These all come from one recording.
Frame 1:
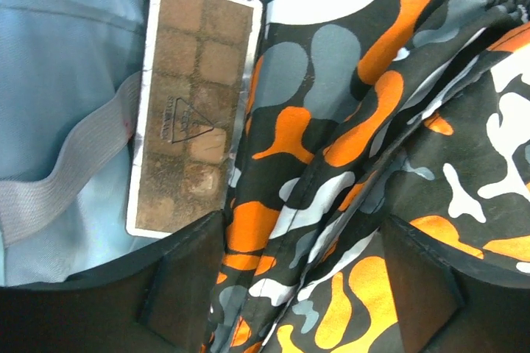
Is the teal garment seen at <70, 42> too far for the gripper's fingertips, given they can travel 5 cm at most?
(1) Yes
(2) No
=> (1) Yes
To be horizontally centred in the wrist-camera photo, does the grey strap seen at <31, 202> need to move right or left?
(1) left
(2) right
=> (2) right
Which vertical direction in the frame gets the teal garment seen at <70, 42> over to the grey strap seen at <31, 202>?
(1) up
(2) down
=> (2) down
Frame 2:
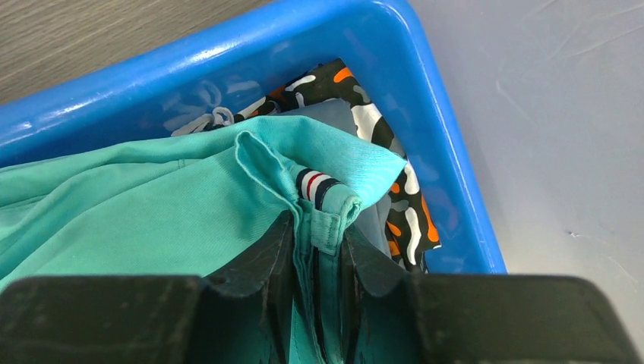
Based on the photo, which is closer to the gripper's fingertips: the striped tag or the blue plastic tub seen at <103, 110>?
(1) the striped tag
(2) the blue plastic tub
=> (1) the striped tag
